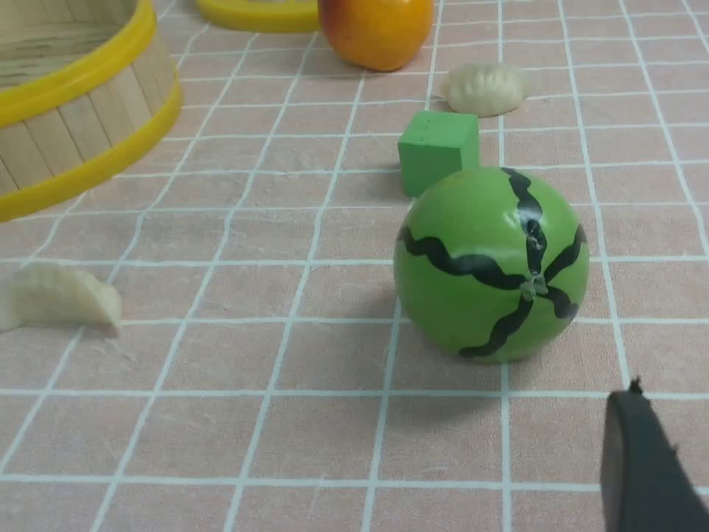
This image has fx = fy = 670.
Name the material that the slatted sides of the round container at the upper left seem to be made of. Wood or bamboo
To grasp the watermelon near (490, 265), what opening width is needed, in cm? 7.2 cm
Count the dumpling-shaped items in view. Two dumpling-shaped items
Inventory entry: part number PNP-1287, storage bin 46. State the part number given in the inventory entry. The part number is PNP-1287.
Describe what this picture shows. A toy watermelon, a green block, dumpling-shaped items, a red and orange fruit and a round slatted container with yellow rims sit on a pinkish surface with a pale grid, with part of a dark gripper at the lower right.
